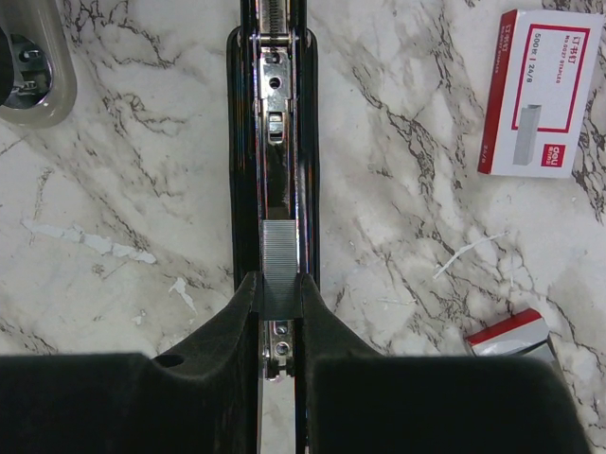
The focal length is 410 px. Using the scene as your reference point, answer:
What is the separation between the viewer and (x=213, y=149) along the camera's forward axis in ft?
0.60

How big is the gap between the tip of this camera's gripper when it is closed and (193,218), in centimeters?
6.4

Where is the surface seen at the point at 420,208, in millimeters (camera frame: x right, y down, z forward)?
(56, -9, 196)

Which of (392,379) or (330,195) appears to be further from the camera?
(330,195)

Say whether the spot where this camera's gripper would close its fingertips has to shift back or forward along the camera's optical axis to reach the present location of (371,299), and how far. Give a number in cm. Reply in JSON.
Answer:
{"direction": "forward", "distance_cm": 5.7}

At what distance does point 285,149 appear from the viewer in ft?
0.51

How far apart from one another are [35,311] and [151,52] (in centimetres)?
13.4

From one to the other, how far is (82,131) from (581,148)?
229mm

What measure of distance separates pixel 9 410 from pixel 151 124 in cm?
16.4

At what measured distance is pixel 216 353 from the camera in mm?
76

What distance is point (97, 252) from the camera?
0.19 m

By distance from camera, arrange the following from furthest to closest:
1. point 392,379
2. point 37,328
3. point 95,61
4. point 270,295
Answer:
1. point 37,328
2. point 95,61
3. point 270,295
4. point 392,379

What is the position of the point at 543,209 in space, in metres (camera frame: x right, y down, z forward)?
(0.118, -0.009, 0.201)

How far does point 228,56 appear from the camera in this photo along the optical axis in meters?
0.17

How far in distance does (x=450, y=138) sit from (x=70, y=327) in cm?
20.3

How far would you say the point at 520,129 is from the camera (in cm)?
18.0

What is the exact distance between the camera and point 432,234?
0.20m

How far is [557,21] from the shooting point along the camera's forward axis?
0.17m

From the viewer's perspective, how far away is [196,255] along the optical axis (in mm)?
194

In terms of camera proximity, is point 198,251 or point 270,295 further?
point 198,251

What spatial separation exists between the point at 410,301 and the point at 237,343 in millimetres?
144

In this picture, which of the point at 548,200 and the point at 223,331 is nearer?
the point at 223,331

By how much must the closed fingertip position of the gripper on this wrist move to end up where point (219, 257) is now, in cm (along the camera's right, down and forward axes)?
(-3.3, -0.5, 4.6)

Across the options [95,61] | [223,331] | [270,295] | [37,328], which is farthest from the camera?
[37,328]

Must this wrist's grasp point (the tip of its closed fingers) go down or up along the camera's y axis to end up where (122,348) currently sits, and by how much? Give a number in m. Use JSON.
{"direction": "down", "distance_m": 0.041}

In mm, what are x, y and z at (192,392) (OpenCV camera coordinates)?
(-11, 17, 41)

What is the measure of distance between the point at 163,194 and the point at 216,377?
0.517ft
